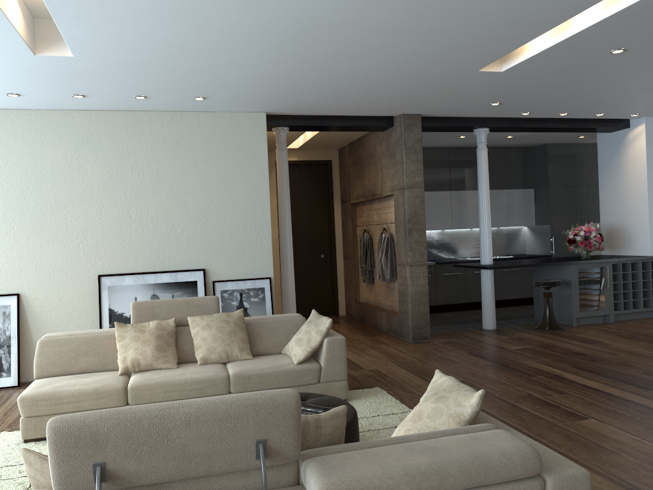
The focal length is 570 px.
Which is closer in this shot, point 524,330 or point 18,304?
point 18,304

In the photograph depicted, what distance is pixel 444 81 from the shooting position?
19.2ft

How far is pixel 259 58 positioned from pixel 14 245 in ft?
11.5

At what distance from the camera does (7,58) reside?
4.53 meters

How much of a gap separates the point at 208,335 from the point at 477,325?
16.0 feet

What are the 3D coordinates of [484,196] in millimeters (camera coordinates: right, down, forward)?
(2282, -693, 8142)

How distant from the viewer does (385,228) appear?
27.0ft

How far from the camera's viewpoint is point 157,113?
6.55 meters

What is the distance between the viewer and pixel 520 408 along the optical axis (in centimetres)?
455

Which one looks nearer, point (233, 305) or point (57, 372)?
point (57, 372)

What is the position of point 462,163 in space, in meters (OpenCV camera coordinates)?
(2.53, -1.52, 10.55)

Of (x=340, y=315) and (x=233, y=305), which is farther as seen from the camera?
(x=340, y=315)

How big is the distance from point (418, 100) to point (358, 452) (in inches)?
210

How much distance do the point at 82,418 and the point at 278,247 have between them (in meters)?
8.18

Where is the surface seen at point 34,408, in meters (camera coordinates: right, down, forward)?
(-2.18, 1.21, 4.21)

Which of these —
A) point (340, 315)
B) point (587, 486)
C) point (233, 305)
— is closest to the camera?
point (587, 486)

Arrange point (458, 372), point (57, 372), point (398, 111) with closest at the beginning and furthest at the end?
point (57, 372) → point (458, 372) → point (398, 111)

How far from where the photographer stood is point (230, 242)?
6778 millimetres

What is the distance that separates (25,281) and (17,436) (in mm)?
2291

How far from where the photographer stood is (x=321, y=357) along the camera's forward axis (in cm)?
484

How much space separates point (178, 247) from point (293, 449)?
5.02 metres

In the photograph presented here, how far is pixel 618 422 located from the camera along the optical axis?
13.6ft

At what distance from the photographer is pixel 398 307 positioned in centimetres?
807
